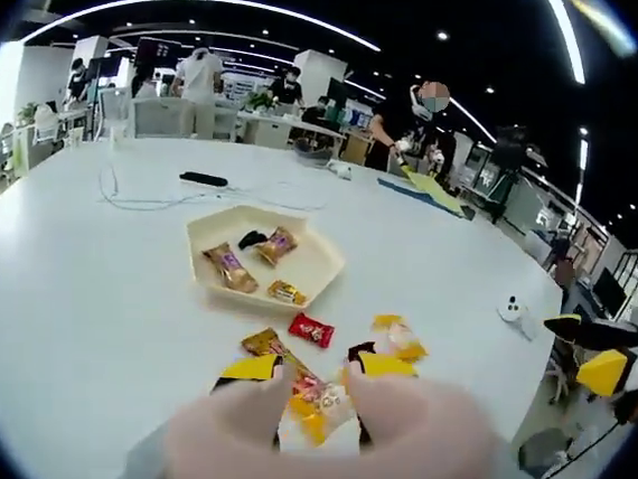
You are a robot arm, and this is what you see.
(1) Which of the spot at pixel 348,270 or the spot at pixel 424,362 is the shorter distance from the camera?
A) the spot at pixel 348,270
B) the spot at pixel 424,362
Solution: B)
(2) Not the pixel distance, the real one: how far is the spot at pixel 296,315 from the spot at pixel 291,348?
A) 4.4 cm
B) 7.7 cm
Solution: A)
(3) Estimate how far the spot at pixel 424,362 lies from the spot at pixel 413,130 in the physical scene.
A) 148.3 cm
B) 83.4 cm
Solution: A)
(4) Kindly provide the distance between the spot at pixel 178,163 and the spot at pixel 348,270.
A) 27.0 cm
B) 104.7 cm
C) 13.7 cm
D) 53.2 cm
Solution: D)
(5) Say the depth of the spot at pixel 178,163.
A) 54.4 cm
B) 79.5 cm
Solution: A)
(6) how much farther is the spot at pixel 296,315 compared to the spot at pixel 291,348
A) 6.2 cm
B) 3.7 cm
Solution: B)
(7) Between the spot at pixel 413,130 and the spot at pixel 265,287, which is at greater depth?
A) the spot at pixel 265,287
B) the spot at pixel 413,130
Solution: B)
